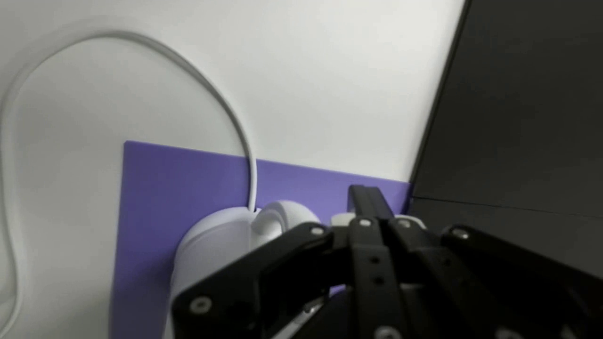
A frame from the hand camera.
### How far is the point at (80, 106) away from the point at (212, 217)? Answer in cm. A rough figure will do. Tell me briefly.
The direct distance between the point at (80, 106) and the point at (212, 217) works out to 15cm.

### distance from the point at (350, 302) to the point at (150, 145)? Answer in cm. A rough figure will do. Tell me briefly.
The straight-line distance between the point at (350, 302) and the point at (150, 145) is 28cm.

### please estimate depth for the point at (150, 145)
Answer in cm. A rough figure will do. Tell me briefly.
The estimated depth of the point at (150, 145) from the camera is 32cm.

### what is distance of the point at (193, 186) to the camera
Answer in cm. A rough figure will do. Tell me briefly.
The point at (193, 186) appears at a camera distance of 34cm.

